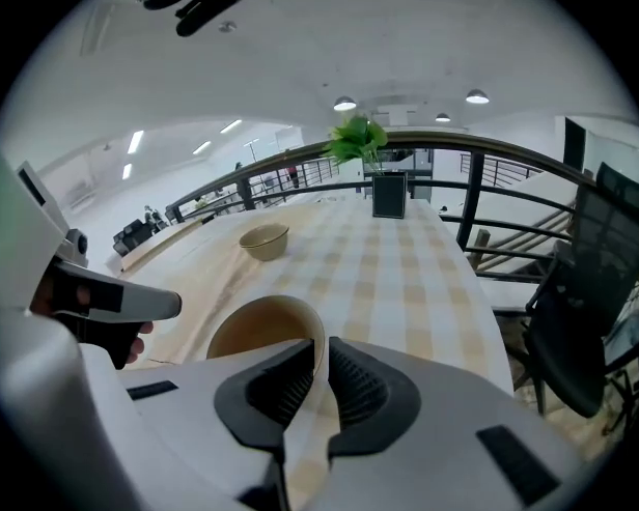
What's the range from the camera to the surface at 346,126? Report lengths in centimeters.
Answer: About 31.0 centimetres.
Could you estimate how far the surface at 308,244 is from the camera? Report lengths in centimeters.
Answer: About 36.8 centimetres from the camera.
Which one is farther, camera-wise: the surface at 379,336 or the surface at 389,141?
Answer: The surface at 389,141, it's more distant.
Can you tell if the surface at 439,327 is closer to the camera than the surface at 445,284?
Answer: Yes
